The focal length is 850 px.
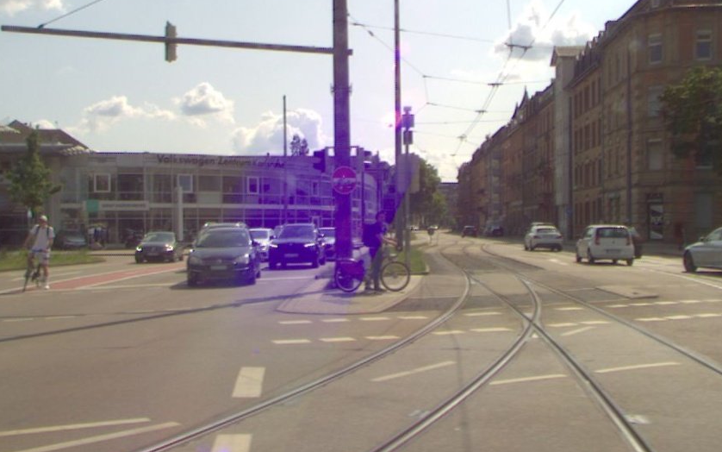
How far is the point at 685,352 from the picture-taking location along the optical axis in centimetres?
1049

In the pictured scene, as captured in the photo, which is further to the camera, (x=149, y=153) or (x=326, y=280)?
(x=149, y=153)

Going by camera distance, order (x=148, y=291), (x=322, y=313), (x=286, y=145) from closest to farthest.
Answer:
(x=322, y=313)
(x=148, y=291)
(x=286, y=145)

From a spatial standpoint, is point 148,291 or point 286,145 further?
point 286,145

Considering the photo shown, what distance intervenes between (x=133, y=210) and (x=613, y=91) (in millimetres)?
39074

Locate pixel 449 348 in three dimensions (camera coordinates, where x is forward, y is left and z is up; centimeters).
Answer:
(1050, -106, -146)

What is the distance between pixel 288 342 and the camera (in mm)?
10921

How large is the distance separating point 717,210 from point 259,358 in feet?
181

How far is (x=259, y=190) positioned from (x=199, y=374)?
212ft

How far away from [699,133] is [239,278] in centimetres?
4180

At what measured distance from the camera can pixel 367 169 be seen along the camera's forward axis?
19.4m

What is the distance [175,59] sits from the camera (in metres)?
20.0

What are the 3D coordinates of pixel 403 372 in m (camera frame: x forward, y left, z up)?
(8.90, -0.43, -1.47)

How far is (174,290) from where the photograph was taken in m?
19.5

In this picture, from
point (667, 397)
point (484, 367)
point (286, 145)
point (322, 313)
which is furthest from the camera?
point (286, 145)

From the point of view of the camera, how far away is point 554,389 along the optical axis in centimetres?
795

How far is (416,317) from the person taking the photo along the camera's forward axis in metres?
13.9

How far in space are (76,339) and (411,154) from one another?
16.1m

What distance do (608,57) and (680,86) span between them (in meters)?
19.2

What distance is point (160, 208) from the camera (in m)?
67.9

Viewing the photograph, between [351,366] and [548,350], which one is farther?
[548,350]

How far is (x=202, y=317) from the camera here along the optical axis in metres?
13.3

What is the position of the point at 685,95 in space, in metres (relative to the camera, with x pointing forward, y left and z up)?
(50.41, -18.63, 7.26)
